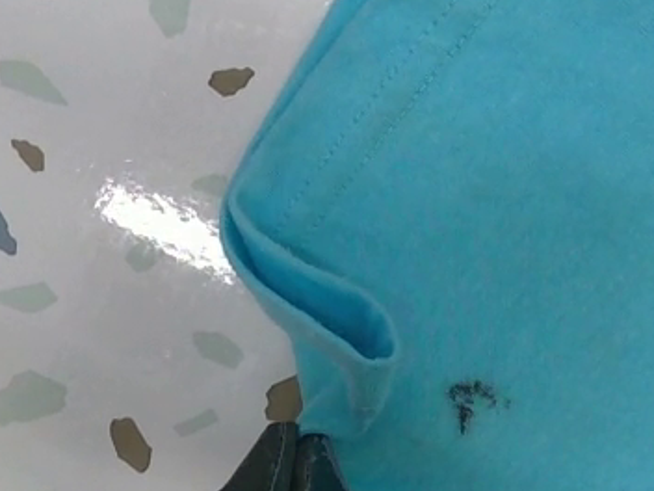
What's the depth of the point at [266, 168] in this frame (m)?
Roughly 0.148 m
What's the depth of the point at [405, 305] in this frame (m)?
Roughly 0.150 m
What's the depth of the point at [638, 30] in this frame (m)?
Roughly 0.137 m
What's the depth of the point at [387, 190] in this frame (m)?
Roughly 0.147 m
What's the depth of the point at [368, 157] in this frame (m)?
Roughly 0.146 m
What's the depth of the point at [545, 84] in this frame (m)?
Roughly 0.140 m
